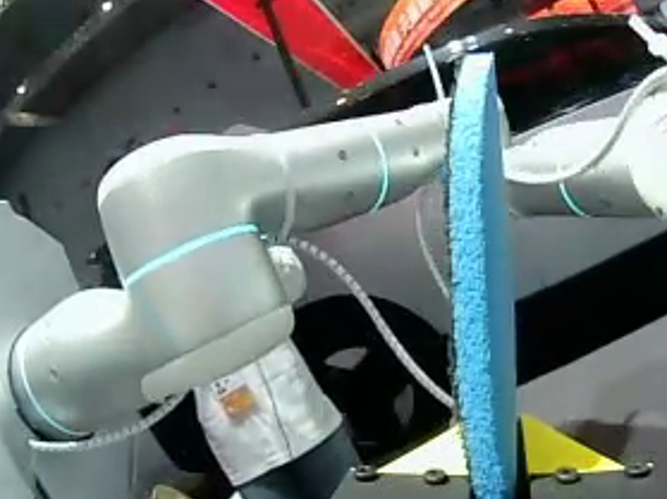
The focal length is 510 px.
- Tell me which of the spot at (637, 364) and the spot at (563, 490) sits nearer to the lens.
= spot at (563, 490)
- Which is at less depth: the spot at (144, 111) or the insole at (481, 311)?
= insole at (481, 311)
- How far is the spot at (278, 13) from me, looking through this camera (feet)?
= 21.3
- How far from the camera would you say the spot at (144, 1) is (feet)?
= 18.9
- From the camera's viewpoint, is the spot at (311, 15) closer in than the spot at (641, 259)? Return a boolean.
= false
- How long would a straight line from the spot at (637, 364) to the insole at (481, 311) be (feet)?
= 2.8
